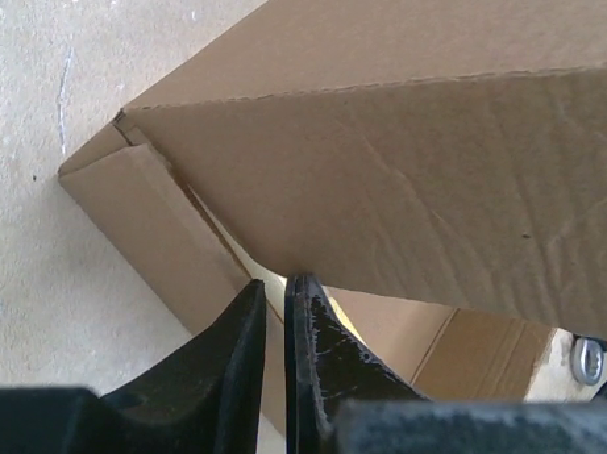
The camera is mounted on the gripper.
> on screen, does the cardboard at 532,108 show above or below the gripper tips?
Above
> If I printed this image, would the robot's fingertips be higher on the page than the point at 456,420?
Yes
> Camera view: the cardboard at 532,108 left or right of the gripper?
Right
